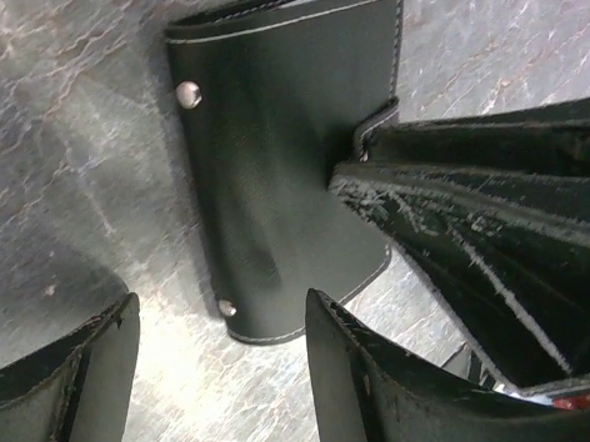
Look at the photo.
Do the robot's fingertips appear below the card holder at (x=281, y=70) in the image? Yes.
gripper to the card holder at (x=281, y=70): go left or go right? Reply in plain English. Aligning the TCP with the card holder at (x=281, y=70) requires a shift to the right.
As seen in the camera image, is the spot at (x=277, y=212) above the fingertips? Yes.
